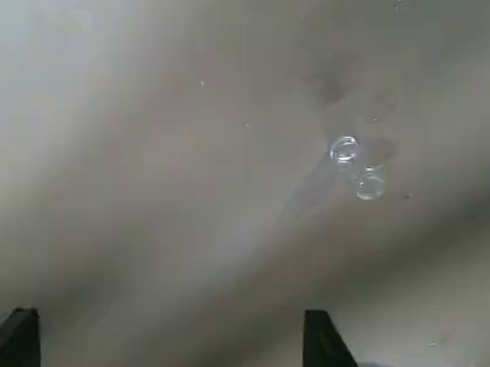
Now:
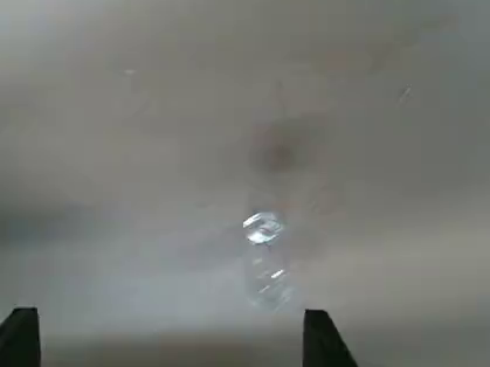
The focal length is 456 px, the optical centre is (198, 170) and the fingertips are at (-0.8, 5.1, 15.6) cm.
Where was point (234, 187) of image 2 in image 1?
[308, 131]
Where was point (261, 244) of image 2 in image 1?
[348, 162]
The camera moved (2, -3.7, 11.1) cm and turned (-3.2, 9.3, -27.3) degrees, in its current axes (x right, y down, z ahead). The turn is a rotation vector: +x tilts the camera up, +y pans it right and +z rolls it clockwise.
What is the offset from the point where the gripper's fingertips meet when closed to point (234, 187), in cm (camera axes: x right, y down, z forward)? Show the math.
In image 1: (308, 131)
Lens distortion: small
With the camera's turn undone = (308, 131) rotated by (3.2, -9.3, 27.3) degrees = (246, 144)
Disparity in y = 144 - 187 = -43 px
Pixels from centre = 144 - 170 = -26 px
Depth = (focal length * move down - pixels from centre * move ahead) / disparity = (456 * (-3.7) - (-26) * 11.1) / (-43) = (-1687.2 - (-288.6)) / (-43) = -1398.6 / (-43) = 32.5 cm
Right of the camera = (x - centre x) * depth / focal length = (234 - 198) * 32.5 / 456 = 2.6 cm
Down from the camera = (y - centre y) * depth / focal length = (187 - 170) * 32.5 / 456 = 1.2 cm
Offset = (right, down, depth) - fingertips = (2.6, 1.2, 32.5) - (-0.8, 5.1, 15.6) = (3.4, -3.9, 16.9) cm
Would the fingertips close on that exact spot? no
